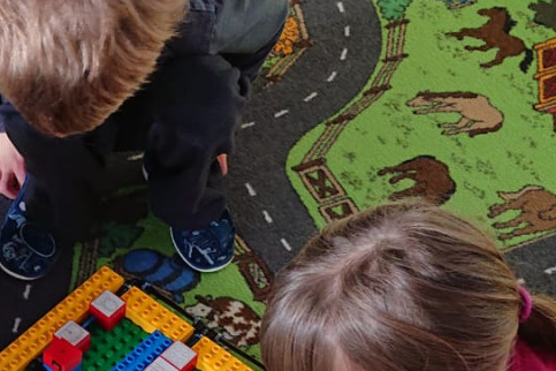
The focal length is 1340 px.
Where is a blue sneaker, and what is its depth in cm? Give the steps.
Location: (23, 247)
Edge pixels: (12, 204), (35, 280)
Span in pixels = sqrt((35 - 12)^2 + (280 - 204)^2) = 79 px
True span: about 10.1 cm
Distance = focal length * true span / span in pixels = 1340 * 10.1 / 79 = 171.3 cm
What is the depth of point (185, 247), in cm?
170.1
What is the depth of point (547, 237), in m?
1.75
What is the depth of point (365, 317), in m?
1.09
